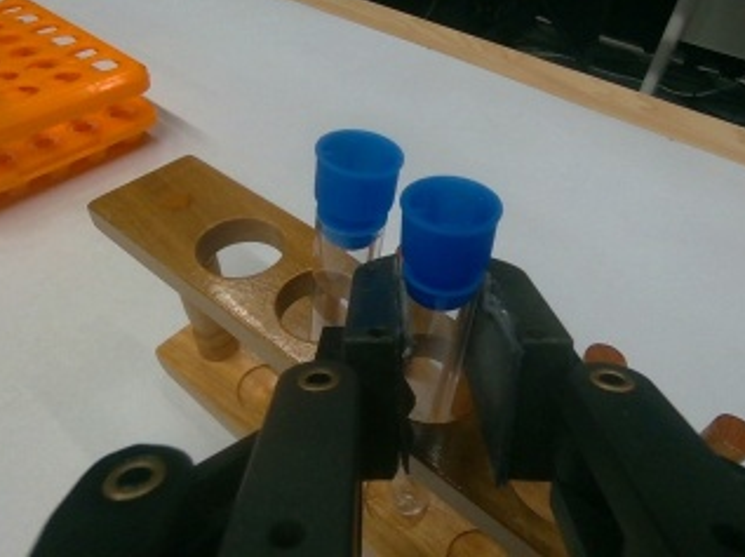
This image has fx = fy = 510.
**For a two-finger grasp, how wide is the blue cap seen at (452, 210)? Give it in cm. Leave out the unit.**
1.3

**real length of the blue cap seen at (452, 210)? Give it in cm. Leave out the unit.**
1.9

